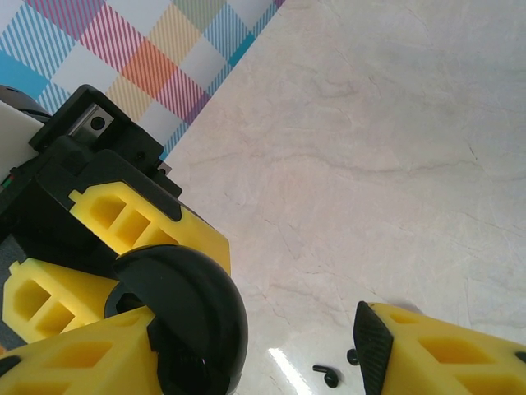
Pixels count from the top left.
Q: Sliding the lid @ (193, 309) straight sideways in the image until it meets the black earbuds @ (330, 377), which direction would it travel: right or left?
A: Right
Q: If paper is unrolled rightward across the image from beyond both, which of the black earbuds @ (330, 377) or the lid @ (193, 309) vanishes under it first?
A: The lid
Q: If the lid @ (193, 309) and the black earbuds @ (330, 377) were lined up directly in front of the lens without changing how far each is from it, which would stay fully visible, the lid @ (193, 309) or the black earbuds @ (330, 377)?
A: The lid
